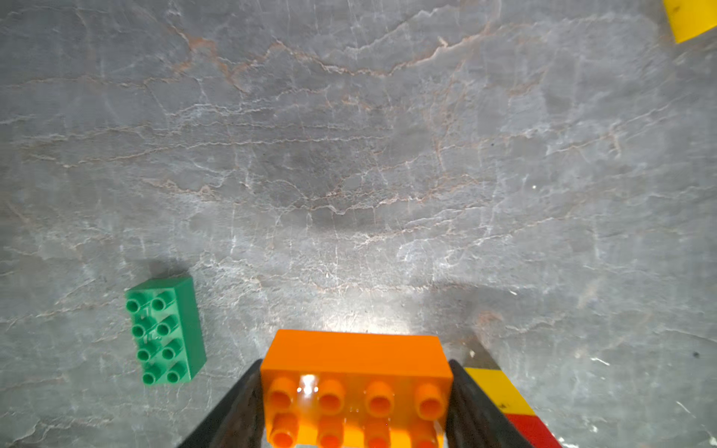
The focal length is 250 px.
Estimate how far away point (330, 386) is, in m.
0.081
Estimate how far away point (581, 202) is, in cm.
17.2
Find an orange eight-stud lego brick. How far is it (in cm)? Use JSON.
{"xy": [359, 391], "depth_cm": 8.2}
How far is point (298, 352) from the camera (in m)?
0.089
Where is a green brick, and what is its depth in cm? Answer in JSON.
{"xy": [160, 305], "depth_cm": 16.0}
